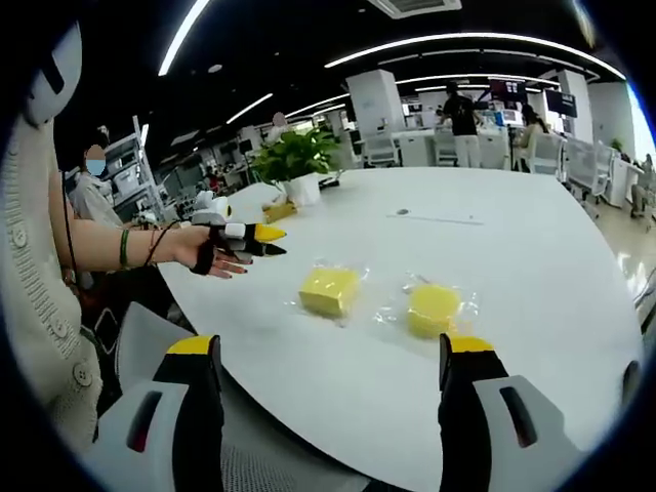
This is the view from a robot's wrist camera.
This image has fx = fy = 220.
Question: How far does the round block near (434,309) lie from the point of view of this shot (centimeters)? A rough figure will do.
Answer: 26cm

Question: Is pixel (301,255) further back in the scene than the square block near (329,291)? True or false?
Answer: true

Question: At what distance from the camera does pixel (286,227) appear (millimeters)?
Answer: 768mm

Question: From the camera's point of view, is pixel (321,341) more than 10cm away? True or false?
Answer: true

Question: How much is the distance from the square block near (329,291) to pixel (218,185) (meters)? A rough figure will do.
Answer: 6.18m

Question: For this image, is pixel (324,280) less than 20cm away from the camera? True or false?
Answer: false

